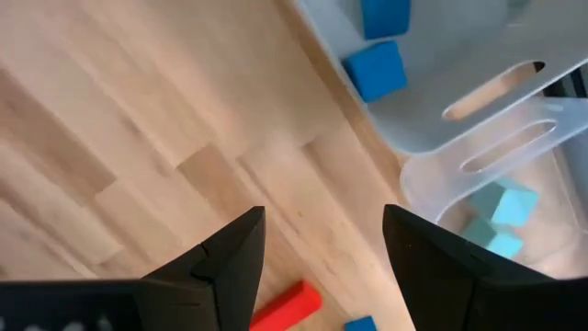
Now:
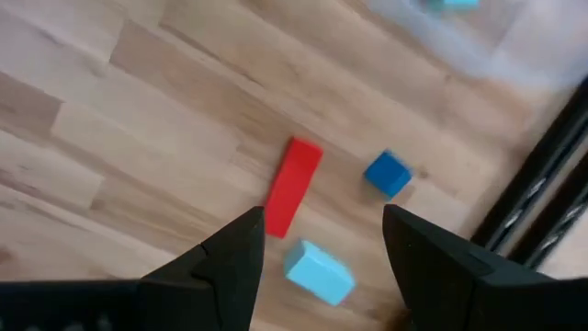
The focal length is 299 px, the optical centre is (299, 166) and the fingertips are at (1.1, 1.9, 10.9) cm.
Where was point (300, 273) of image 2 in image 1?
out of view
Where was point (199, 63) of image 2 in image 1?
[254, 199]
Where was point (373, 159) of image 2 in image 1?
[357, 318]
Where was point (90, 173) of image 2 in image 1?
[111, 240]
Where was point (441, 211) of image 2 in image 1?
out of view
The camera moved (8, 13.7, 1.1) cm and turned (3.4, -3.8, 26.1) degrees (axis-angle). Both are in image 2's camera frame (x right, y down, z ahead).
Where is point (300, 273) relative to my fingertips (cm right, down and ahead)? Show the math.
Match in image 1: out of view, so can't triangulate
Depth ~ 26.6 cm
Right of the camera = (x - centre x) * depth / focal length = (300 - 299) * 26.6 / 299 = 0.1 cm
Down from the camera = (y - centre y) * depth / focal length = (273 - 166) * 26.6 / 299 = 9.5 cm
From the fingertips = (right, down, depth) - fingertips = (0.1, 9.5, 26.6) - (1.1, 1.9, 10.9) = (-1.0, 7.6, 15.7) cm
If I closed now, would that point be between the fingertips? no
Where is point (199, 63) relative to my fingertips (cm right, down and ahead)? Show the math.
Match in image 1: (254, 199)
Lens distortion: small
With the camera's turn undone = (254, 199) rotated by (-3.4, 3.8, -26.1) degrees = (296, 228)
Disparity in y = 228 - 63 = 165 px
Pixels from centre = 228 - 166 = 62 px
Depth = (focal length * move down - pixels from centre * move ahead) / disparity = (299 * 13.7 - 62 * 1.1) / 165 = (4096.3 - 68.2) / 165 = 4028.1 / 165 = 24.4 cm
Right of the camera = (x - centre x) * depth / focal length = (199 - 299) * 24.4 / 299 = -8.2 cm
Down from the camera = (y - centre y) * depth / focal length = (63 - 166) * 24.4 / 299 = -8.4 cm
From the fingertips = (right, down, depth) - fingertips = (-8.2, -8.4, 24.4) - (1.1, 1.9, 10.9) = (-9.3, -10.3, 13.5) cm
If I closed now, would that point be between the fingertips? no
